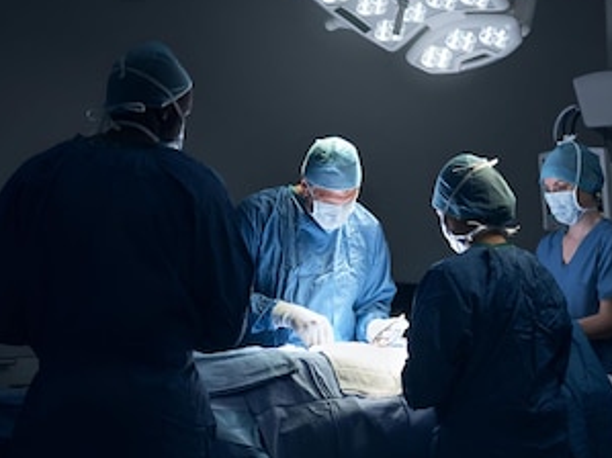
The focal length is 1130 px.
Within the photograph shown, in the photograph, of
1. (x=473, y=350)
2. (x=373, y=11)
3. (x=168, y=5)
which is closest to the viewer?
(x=473, y=350)

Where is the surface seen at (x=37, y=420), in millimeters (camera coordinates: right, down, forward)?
(-460, 330, 1990)

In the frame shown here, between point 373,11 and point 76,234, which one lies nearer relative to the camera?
point 76,234

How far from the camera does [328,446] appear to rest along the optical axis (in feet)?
7.70

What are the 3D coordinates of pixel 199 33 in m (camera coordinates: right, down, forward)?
(-0.40, -0.74, 4.33)

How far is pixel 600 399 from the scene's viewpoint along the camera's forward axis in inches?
102

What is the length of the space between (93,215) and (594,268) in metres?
1.81

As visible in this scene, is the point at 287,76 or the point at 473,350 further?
the point at 287,76

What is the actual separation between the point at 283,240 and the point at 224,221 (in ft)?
3.57

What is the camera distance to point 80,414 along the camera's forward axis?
6.48ft

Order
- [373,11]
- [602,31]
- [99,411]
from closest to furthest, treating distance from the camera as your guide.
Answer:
[99,411] → [373,11] → [602,31]

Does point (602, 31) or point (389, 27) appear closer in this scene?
point (389, 27)

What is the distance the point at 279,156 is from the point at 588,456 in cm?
224

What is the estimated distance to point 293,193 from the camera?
3256mm

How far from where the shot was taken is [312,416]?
93.4 inches

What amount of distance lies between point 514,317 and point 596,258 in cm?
107

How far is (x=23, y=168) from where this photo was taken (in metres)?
2.12

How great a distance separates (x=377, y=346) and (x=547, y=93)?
98.4 inches

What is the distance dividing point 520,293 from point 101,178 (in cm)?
92

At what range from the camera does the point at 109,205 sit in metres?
2.05

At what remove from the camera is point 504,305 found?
7.79 feet

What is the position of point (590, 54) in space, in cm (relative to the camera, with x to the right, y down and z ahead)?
(130, -80, 510)

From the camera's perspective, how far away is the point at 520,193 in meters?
4.98
